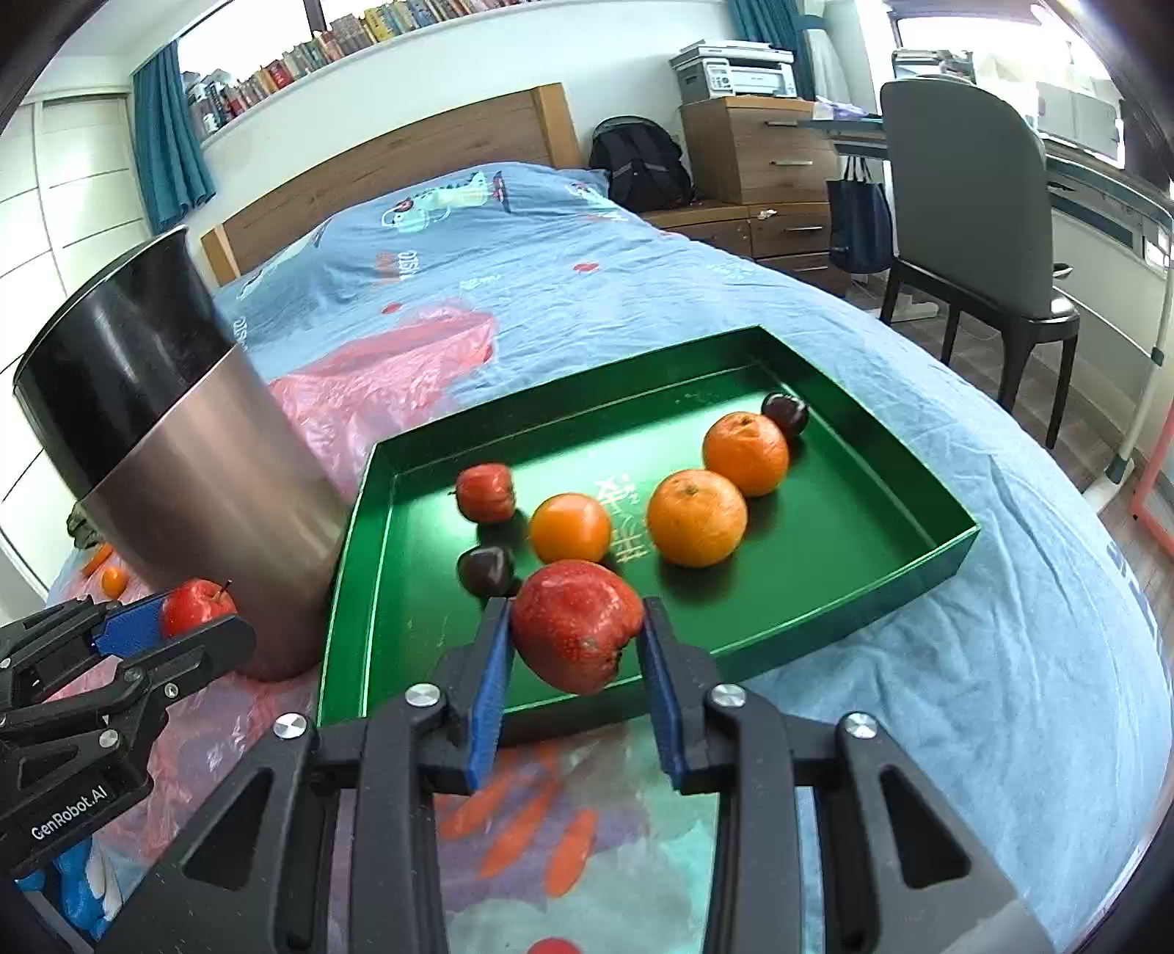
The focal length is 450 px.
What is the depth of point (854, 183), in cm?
99.3
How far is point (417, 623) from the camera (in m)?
0.219
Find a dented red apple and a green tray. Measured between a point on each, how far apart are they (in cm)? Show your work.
Dented red apple: at (572, 617), depth ≈ 10.1 cm
Green tray: at (858, 531), depth ≈ 19.0 cm
Gap in the image plane ≈ 14.1 cm
Depth gap = 19.0 - 10.1 = 8.9 cm
Straight-line distance = sqrt(gap in the image plane^2 + depth gap^2) = sqrt(14.1^2 + 8.9^2) = 16.7 cm
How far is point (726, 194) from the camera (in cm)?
131.9
